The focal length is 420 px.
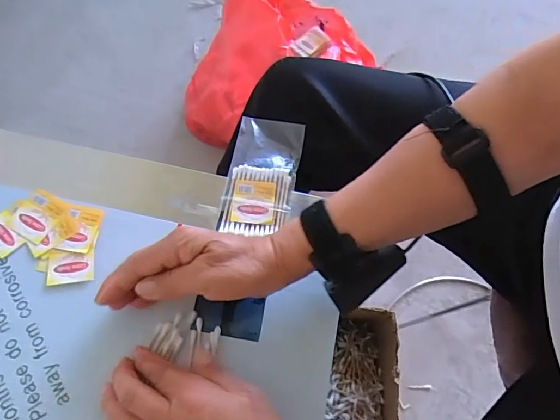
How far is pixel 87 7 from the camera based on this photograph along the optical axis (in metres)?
1.064

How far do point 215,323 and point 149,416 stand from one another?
0.092 m

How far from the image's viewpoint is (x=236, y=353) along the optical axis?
355 mm

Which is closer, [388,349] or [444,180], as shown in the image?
[444,180]

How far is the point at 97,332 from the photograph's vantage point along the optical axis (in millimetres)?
355

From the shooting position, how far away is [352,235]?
0.996 ft

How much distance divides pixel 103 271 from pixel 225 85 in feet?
1.797

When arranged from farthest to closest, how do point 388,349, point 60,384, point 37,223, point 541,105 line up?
point 388,349 > point 37,223 > point 60,384 > point 541,105

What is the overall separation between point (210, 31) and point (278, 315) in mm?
908

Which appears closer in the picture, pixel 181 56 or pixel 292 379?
pixel 292 379

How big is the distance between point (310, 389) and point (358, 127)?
0.242 m

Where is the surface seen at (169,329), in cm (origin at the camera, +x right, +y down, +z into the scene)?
(-9.3, 10.1, 35.7)

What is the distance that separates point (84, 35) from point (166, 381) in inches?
39.18

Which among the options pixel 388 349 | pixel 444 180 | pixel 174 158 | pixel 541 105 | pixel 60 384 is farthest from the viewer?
pixel 174 158

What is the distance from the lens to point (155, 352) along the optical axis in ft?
1.125

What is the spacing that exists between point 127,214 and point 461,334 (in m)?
0.683

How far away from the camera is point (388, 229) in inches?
11.79

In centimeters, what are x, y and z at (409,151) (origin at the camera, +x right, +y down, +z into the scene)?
(8.6, -3.9, 28.1)

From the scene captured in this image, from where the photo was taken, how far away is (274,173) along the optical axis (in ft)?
1.362

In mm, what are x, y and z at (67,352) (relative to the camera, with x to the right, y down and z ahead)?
(-175, 117, 349)

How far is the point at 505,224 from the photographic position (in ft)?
1.166

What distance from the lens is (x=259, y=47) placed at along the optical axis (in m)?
0.816

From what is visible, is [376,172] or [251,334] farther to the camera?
[251,334]
